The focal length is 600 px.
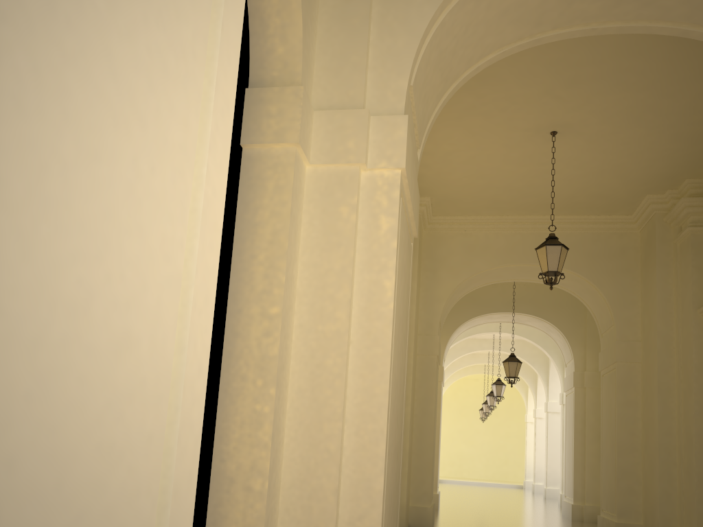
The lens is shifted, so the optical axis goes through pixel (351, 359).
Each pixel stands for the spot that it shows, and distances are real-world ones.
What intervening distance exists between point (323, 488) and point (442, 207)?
9.59 meters

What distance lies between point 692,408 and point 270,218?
352 inches

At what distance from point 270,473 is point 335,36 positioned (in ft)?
11.0

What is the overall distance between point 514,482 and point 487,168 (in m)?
29.1

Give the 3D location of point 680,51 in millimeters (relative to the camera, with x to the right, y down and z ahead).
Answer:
(4063, -3798, 7420)

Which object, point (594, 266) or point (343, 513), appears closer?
point (343, 513)

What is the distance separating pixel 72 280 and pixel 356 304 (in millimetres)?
3652

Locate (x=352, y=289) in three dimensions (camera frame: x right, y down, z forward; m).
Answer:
(0.01, -0.51, 4.36)

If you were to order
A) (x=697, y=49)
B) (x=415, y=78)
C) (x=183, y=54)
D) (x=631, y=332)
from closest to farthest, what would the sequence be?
(x=183, y=54)
(x=415, y=78)
(x=697, y=49)
(x=631, y=332)

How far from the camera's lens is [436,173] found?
11.1m

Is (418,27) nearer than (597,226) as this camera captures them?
Yes

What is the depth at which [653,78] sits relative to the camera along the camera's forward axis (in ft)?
26.1

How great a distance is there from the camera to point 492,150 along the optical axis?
1009 centimetres

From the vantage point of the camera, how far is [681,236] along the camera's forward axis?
10.8 meters

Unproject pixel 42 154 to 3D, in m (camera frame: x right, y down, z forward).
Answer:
(-0.36, -0.24, 0.70)

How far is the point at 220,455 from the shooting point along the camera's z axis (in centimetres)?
396

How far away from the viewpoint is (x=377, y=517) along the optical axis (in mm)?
4118

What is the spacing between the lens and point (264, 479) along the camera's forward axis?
12.7ft

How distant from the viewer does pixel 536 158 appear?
404 inches

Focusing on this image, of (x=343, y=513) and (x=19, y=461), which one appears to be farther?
(x=343, y=513)

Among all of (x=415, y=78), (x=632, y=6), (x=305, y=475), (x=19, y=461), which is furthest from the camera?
(x=632, y=6)

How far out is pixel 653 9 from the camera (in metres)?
5.46

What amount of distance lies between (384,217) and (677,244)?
350 inches
